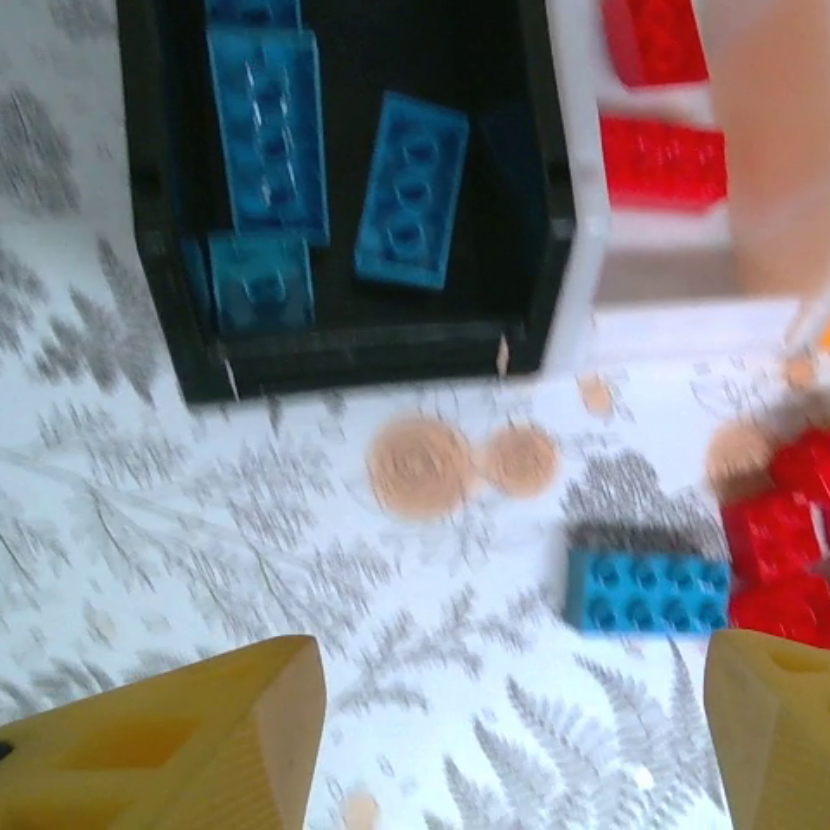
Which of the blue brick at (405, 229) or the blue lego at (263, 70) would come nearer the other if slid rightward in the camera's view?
The blue lego

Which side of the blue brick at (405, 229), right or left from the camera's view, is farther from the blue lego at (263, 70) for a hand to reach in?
Right

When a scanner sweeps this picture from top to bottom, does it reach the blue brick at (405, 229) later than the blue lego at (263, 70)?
Yes

